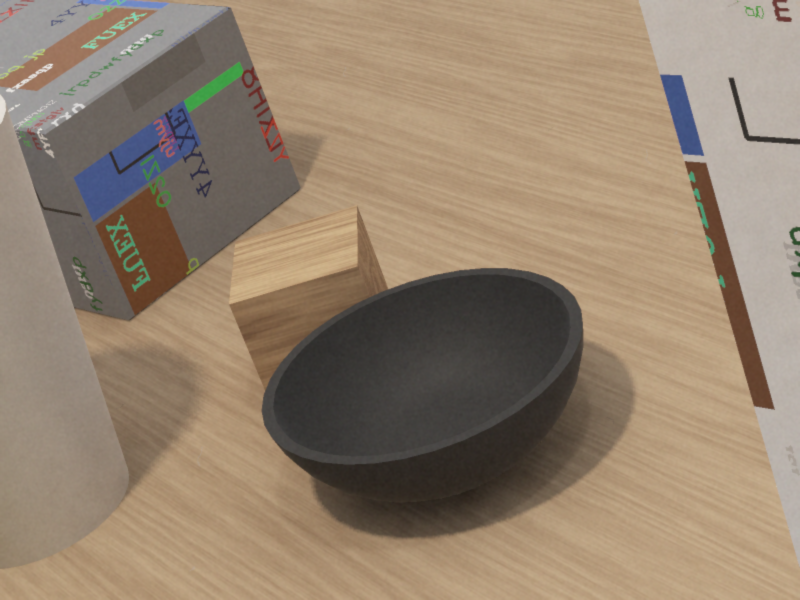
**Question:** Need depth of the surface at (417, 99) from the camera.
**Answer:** The depth is 27.6 inches.

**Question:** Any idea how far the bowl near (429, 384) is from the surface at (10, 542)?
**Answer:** I'd say 4.5 inches.

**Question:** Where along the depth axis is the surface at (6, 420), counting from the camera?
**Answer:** 20.0 inches.

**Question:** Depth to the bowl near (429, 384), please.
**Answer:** About 20.9 inches.

